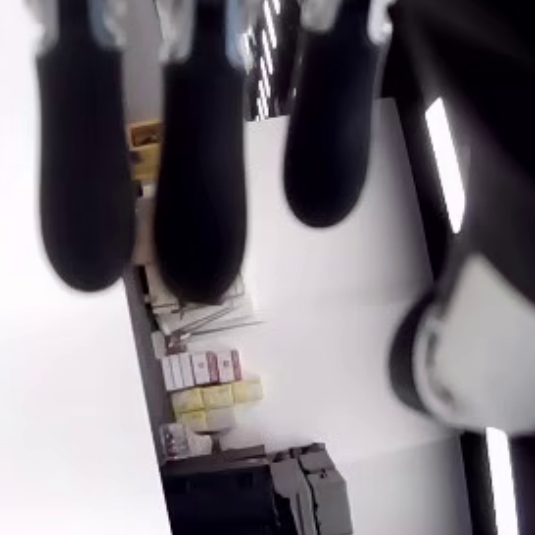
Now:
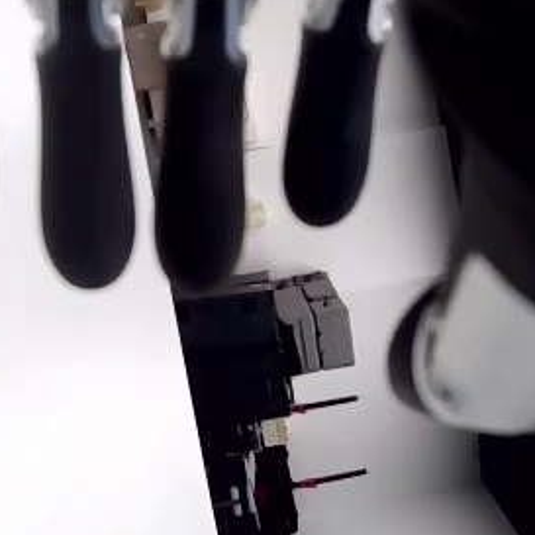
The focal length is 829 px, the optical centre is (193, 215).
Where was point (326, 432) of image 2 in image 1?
out of view
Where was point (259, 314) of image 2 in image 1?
[256, 488]
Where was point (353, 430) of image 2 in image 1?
out of view
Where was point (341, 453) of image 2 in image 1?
out of view
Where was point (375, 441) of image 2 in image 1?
out of view
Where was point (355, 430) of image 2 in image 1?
out of view
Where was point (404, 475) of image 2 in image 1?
out of view
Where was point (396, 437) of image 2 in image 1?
out of view
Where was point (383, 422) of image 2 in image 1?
out of view
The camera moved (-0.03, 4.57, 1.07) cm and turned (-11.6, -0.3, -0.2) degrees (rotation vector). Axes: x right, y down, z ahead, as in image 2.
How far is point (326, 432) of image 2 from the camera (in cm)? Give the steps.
In image 1: out of view, so can't triangulate
Estimated depth ≈ 555.3 cm
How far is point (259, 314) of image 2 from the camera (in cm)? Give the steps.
In image 1: (256, 488)
Lens distortion: too large to triangulate
Estimated depth ≈ 422.9 cm
